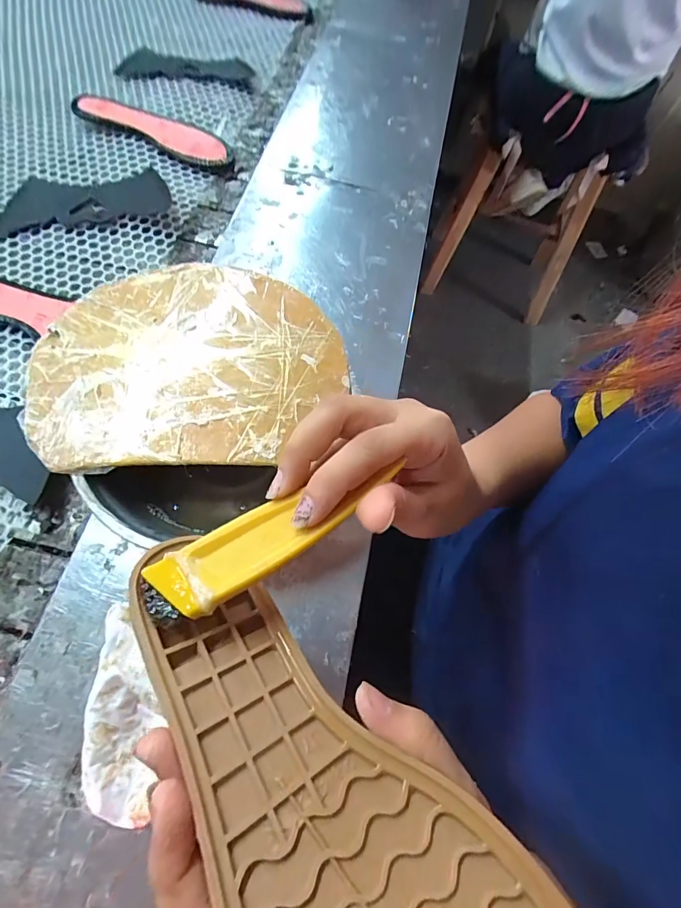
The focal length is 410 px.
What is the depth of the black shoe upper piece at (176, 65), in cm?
64.2
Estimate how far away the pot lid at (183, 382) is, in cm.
33.6
